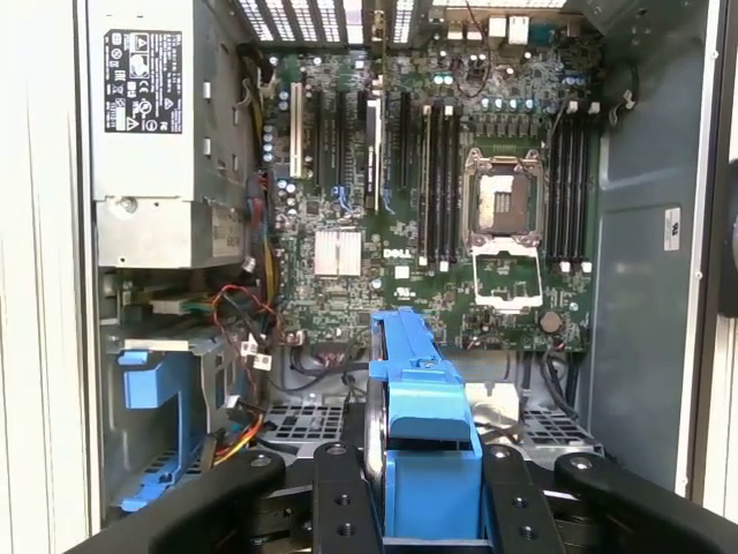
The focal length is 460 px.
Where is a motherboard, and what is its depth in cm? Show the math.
Pixel: (434, 187)
Edge pixels: (274, 181), (595, 187)
Apparent size = √((595 - 274)² + (187 - 181)²) = 321 px
Physical size ≈ 31.0 cm
Depth = focal length · physical size / apparent size = 460 · 31.0 / 321 = 44.4 cm
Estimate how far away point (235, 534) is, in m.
0.101
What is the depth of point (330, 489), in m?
0.094
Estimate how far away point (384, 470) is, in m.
0.104
